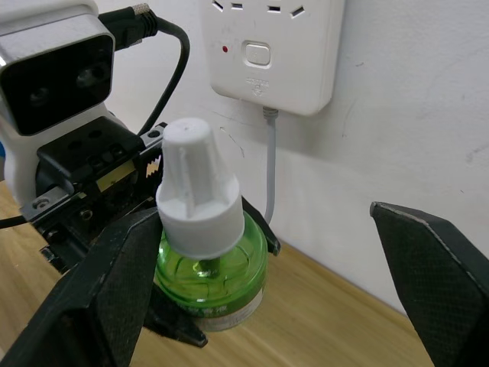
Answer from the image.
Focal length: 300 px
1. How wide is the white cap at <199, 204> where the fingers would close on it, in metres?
0.025 metres.
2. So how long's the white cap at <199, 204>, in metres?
0.044 metres.
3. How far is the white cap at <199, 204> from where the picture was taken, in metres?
0.087 metres.
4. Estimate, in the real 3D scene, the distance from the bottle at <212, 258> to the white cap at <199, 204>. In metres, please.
0.020 metres.
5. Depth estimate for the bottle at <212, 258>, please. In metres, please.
0.096 metres.
